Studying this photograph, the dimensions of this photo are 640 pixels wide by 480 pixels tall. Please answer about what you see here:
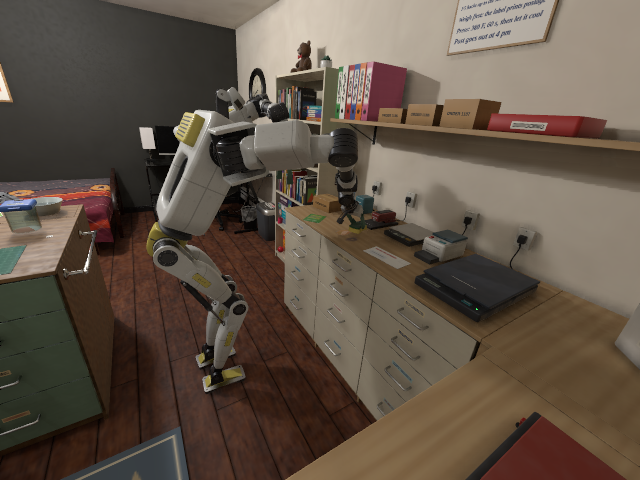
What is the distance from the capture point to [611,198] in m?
1.016

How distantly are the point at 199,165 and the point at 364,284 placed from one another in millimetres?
856

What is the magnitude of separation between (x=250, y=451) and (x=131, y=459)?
1.678 ft

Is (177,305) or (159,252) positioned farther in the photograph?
(177,305)

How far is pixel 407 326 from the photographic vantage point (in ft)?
3.692

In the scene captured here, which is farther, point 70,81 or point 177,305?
point 70,81

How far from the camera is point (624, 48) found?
3.063ft

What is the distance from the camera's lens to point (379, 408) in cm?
131.6

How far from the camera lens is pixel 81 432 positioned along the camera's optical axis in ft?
4.380

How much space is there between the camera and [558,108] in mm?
1101

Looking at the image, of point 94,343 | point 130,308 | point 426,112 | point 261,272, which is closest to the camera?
point 426,112

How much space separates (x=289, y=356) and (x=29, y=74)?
13.333 feet

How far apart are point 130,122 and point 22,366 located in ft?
11.435

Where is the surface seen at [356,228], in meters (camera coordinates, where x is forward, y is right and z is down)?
(1.464, 0.189, -0.059)

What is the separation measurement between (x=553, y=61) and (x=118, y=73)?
14.018 ft

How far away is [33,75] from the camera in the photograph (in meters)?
3.070

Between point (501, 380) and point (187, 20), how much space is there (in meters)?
4.734

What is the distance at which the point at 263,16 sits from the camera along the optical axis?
310.3 cm

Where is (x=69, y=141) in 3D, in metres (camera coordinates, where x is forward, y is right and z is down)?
(3.417, -3.021, -1.188)

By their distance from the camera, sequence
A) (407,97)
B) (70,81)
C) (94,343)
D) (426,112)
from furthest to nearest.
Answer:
(70,81) > (407,97) > (94,343) > (426,112)

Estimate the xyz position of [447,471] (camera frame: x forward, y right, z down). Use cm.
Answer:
(52.7, 23.7, 43.1)

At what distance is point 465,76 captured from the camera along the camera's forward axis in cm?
138.0

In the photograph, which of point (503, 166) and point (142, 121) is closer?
point (503, 166)
